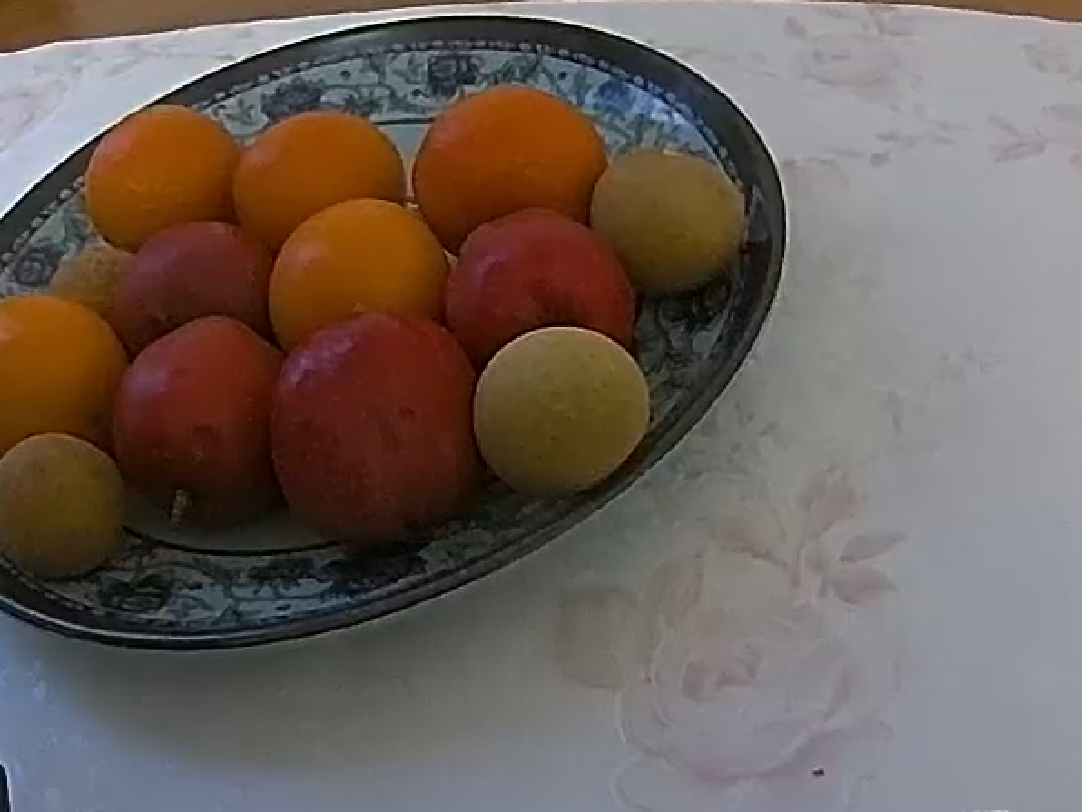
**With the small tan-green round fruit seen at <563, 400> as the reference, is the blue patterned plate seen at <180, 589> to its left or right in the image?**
Left

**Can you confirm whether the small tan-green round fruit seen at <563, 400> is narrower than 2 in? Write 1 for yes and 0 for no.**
1

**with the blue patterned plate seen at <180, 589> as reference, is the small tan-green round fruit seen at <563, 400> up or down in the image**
Up

